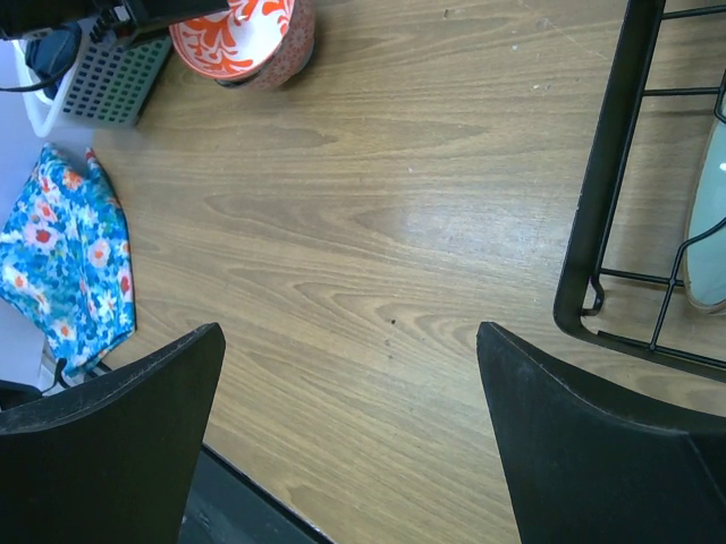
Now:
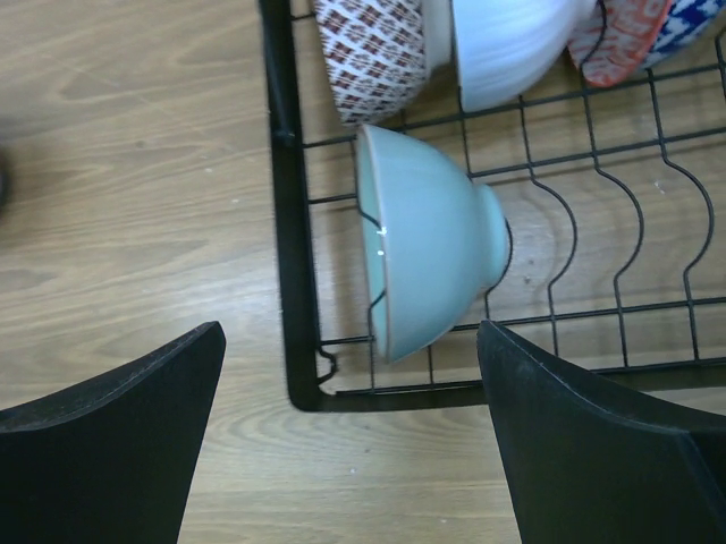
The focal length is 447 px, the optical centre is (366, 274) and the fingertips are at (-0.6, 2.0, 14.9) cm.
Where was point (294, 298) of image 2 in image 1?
[589, 211]
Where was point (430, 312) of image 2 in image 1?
out of view
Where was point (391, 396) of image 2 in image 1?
[674, 359]
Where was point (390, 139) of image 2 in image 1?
out of view
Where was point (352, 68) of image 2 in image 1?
out of view
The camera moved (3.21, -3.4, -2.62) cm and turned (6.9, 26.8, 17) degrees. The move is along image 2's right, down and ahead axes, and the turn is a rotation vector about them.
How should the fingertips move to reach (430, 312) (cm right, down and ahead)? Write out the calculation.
In image 1: out of view, so can't triangulate
Depth by eye: about 18.7 cm
Right of the camera = (x - centre x) * depth / focal length = (430 - 366) * 18.7 / 447 = 2.7 cm
Down from the camera = (y - centre y) * depth / focal length = (312 - 274) * 18.7 / 447 = 1.6 cm
From the fingertips = (right, down, depth) - fingertips = (2.7, 1.6, 18.7) - (-0.6, 2.0, 14.9) = (3.3, -0.4, 3.8) cm
Would the fingertips close on that exact spot? no
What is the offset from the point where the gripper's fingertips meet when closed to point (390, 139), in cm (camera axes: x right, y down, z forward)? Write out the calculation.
In image 1: out of view, so can't triangulate
Depth by eye: about 19.0 cm
Right of the camera = (x - centre x) * depth / focal length = (390 - 366) * 19.0 / 447 = 1.0 cm
Down from the camera = (y - centre y) * depth / focal length = (139 - 274) * 19.0 / 447 = -5.7 cm
From the fingertips = (right, down, depth) - fingertips = (1.0, -5.7, 19.0) - (-0.6, 2.0, 14.9) = (1.6, -7.7, 4.1) cm
Would the fingertips close on that exact spot? no
